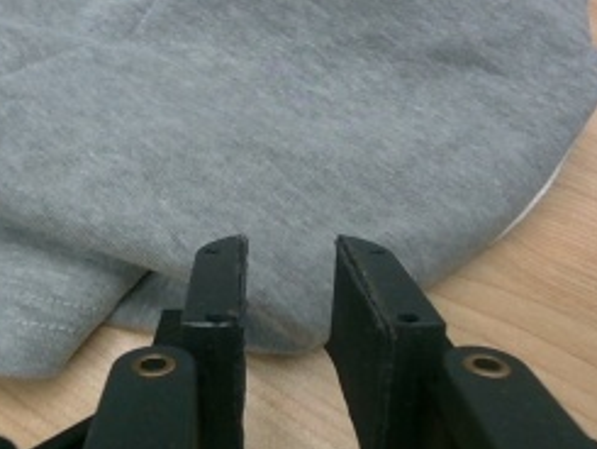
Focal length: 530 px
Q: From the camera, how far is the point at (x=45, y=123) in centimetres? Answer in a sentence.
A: Judging by eye, the point at (x=45, y=123) is 13.5cm from the camera.
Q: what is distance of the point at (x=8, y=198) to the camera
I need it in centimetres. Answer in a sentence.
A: The z-distance from the camera to the point at (x=8, y=198) is 11.9cm.
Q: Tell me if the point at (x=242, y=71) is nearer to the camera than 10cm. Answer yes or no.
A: no
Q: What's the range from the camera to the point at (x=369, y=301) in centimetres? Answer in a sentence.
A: Looking through the camera, the point at (x=369, y=301) is about 8.4cm away.
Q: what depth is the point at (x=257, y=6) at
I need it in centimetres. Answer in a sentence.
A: The camera sees the point at (x=257, y=6) at a depth of 18.0cm.
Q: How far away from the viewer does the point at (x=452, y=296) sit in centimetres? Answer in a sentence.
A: Along the camera's viewing axis, the point at (x=452, y=296) is 16.7cm out.
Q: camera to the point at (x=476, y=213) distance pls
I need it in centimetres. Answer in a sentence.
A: From the lens, the point at (x=476, y=213) is about 16.1cm away.
